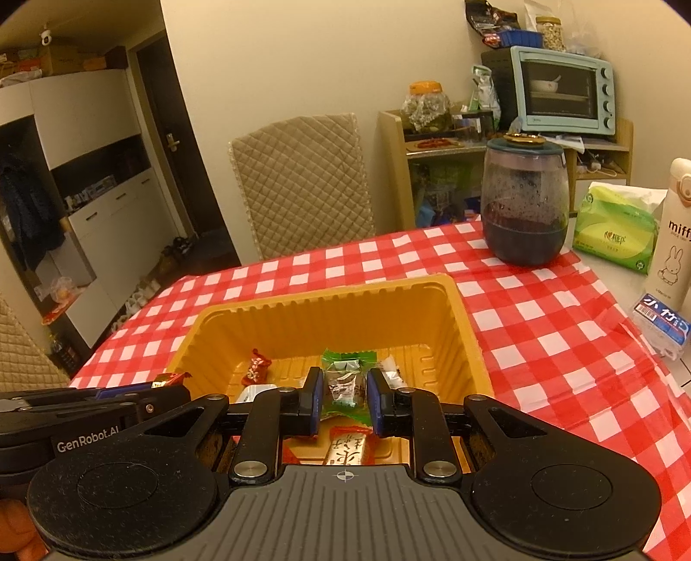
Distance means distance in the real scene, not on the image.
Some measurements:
Please estimate how far the spot at (343, 181) lies from the spot at (327, 131).
=> 17.3 centimeters
Depth to the spot at (547, 307), please.
=> 31.4 centimeters
How far away does the spot at (170, 315) sit from the point where this was shot?
=> 47.0 centimeters
I'd like the distance from the camera to the spot at (610, 332).
=> 25.3 centimeters
The spot at (343, 181) is further than the spot at (199, 294) by how much?
=> 50.2 centimeters
Give me the depth of the spot at (525, 127).
=> 79.6 centimeters
